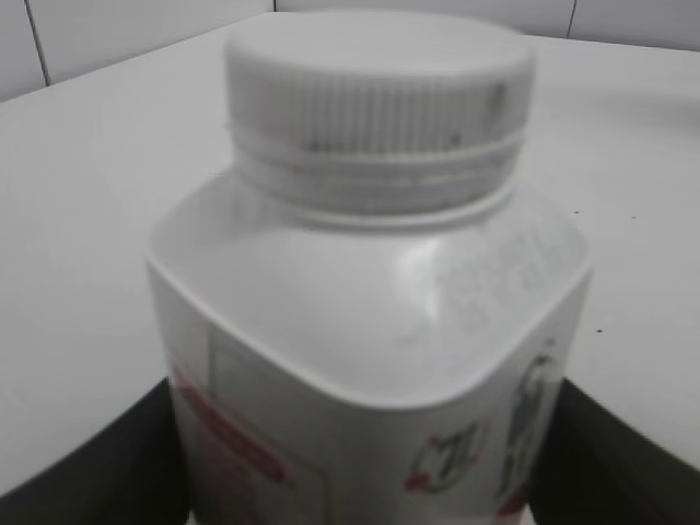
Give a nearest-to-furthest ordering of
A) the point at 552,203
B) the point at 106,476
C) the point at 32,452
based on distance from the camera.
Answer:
the point at 106,476, the point at 32,452, the point at 552,203

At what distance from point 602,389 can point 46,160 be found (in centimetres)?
37.7

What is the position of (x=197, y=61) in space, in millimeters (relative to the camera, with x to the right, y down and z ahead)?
(-163, -195, 577)

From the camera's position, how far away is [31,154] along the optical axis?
15.33 inches

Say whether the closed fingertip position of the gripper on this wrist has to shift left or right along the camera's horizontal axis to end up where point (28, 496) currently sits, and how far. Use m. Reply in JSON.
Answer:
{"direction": "left", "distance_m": 0.045}

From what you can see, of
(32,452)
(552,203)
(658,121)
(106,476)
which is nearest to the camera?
(106,476)

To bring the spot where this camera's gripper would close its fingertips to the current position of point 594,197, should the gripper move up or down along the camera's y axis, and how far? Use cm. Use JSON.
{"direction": "up", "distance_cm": 6.7}

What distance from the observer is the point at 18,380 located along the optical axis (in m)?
0.227

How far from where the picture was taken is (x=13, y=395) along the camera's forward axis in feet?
0.723

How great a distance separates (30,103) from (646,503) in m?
0.530

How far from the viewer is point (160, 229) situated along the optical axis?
0.308 metres

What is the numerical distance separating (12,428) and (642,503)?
219 mm

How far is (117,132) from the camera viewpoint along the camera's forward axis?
16.76 inches

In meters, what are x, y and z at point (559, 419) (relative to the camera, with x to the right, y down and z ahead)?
(0.037, 0.031, 0.096)

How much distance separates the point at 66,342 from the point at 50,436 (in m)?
0.050

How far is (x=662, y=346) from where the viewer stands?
25.4 cm

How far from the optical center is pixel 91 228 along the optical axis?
1.044ft

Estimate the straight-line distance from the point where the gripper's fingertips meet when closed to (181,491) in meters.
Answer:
0.041

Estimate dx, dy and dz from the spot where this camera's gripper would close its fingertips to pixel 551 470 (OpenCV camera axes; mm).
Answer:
(34, 6, -20)

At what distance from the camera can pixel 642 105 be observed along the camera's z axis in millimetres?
510

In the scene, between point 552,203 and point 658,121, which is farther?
point 658,121

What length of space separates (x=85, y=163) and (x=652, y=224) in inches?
14.96

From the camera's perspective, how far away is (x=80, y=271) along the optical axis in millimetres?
285

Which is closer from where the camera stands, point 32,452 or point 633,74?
point 32,452

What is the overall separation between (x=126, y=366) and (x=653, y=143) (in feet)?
1.382

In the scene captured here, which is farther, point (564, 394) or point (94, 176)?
point (94, 176)

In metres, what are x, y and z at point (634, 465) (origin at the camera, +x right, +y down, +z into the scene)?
(0.041, 0.032, 0.079)
